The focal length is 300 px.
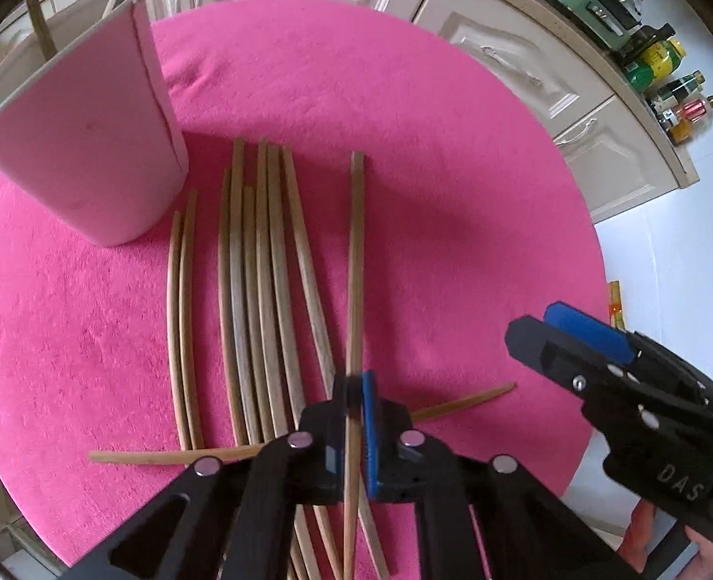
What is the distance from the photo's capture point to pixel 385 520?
0.127 meters

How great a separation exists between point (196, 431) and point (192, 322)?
5.3 centimetres

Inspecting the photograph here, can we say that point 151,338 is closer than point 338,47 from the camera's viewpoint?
Yes

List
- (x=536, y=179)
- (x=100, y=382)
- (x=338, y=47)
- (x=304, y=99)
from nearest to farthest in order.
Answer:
(x=100, y=382) < (x=304, y=99) < (x=338, y=47) < (x=536, y=179)

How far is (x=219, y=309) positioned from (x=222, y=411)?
49 mm

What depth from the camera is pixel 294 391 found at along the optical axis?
0.426 ft

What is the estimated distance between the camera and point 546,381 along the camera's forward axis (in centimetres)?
17.3

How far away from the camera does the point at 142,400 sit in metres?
0.110

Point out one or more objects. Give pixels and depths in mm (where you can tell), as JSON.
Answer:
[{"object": "pale pink cup", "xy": [81, 140]}, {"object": "pink-covered round bench", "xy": [446, 174], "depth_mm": 183}]

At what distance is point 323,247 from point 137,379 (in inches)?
4.59

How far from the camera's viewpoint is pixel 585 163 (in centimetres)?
55.4

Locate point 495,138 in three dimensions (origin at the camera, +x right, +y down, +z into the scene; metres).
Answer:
(0.116, -0.127, 0.209)

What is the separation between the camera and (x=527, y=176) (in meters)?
0.210

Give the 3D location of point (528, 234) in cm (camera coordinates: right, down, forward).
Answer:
(12.8, -4.3, 19.5)

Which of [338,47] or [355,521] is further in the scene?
[338,47]

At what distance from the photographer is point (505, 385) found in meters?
0.162

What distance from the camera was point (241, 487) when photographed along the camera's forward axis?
0.062 metres
